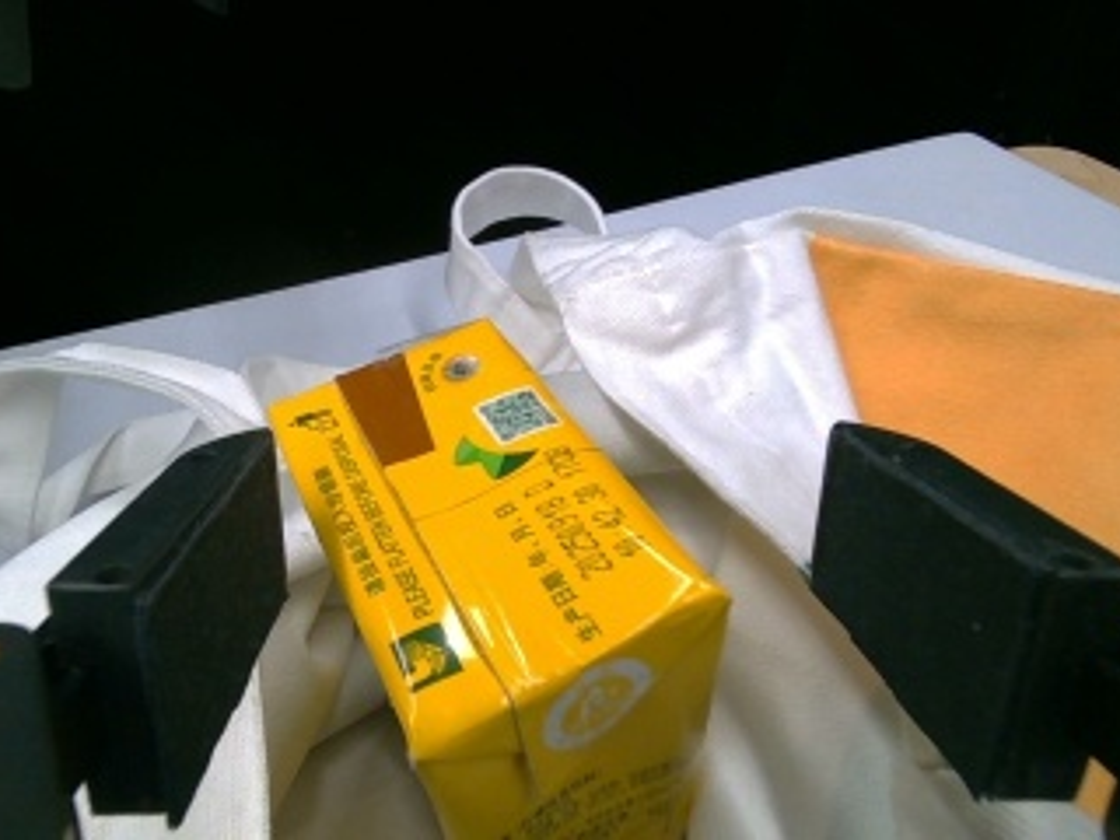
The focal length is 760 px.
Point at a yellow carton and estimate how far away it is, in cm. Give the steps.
Pixel: (540, 610)
Edges: (378, 661), (671, 537)
Span in pixels = sqrt((671 - 378)^2 + (661 - 537)^2) = 318 px
True span: about 3.7 cm
Depth = focal length * true span / span in pixels = 760 * 3.7 / 318 = 8.8 cm
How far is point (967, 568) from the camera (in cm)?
7.0
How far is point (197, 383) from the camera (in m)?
0.18
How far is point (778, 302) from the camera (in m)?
0.16
